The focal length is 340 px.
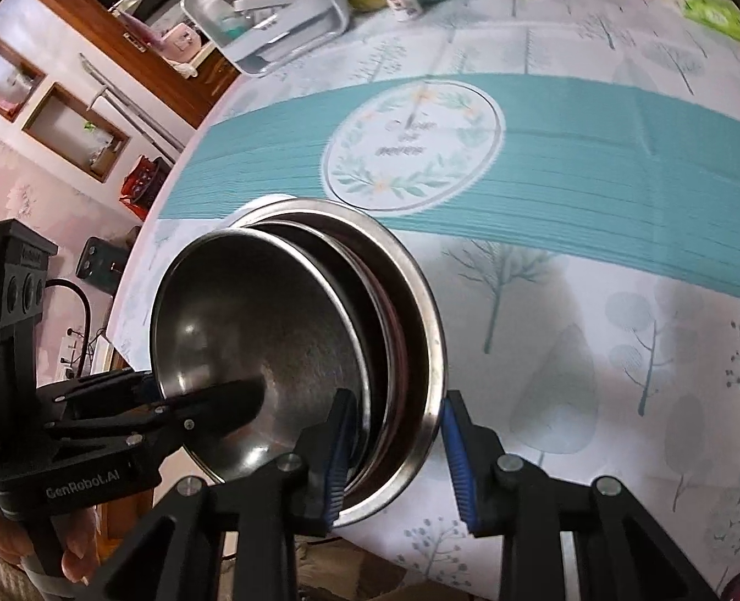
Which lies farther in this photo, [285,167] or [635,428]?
[285,167]

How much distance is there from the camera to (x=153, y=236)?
53.5 cm

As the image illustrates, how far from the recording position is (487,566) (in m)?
0.166

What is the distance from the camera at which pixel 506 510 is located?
6.2cm

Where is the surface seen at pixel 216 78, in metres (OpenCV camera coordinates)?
(-0.753, -1.054, 1.222)

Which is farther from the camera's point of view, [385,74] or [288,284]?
[385,74]

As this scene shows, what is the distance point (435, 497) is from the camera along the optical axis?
0.201 metres

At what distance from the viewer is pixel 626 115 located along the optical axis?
0.218 m

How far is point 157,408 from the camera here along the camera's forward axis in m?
0.117

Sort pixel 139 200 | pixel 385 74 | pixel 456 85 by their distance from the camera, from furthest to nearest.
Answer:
pixel 139 200, pixel 385 74, pixel 456 85

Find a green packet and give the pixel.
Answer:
(713, 10)

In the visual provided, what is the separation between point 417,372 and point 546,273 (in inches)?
6.02

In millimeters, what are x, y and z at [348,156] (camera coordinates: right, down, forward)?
(-26, -159, 349)

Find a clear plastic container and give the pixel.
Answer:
[270,16]

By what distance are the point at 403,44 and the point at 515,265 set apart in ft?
1.340

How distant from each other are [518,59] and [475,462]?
42.6 cm

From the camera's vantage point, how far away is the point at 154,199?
1.262m

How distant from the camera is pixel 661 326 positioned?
0.166 metres

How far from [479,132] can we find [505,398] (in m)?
0.243
